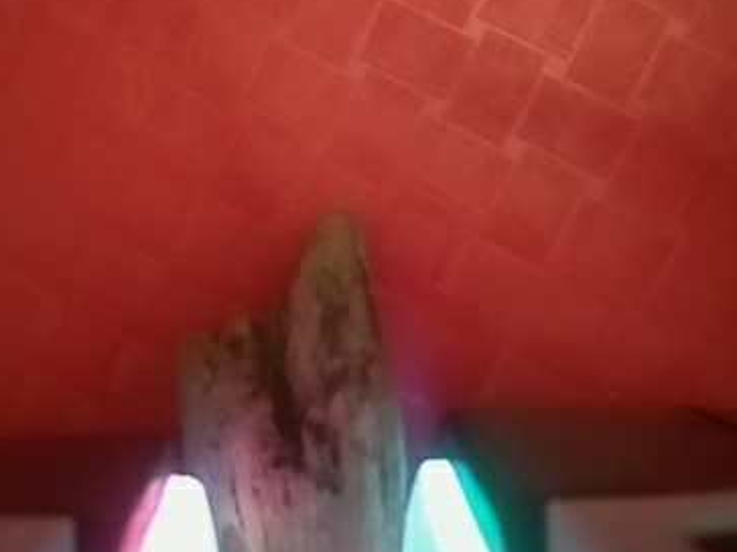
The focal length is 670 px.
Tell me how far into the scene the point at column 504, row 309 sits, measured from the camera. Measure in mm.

79 millimeters

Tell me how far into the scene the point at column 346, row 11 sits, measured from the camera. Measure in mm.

75 millimeters

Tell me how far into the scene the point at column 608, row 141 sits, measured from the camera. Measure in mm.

77 millimeters

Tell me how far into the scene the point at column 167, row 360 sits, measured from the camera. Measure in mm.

80 millimeters

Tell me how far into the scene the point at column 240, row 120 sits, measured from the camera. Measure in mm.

77 millimeters

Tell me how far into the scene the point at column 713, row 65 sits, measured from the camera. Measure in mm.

76 millimeters

